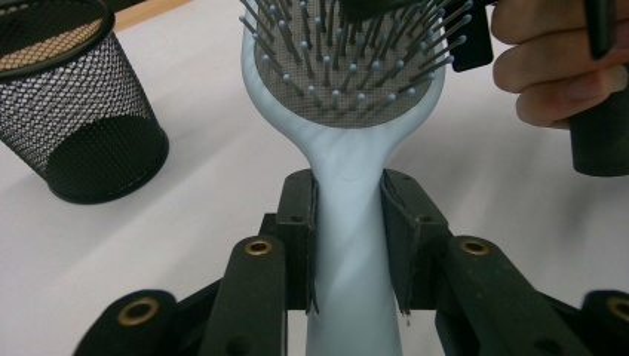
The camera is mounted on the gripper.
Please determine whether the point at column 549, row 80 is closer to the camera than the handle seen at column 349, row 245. No.
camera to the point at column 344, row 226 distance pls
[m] Around 0.086 metres.
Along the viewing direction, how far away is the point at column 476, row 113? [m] Around 0.263 metres.
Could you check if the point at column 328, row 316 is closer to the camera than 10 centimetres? Yes.
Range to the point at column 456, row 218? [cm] Around 20.2 centimetres.
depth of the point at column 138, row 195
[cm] Around 21.8 centimetres.
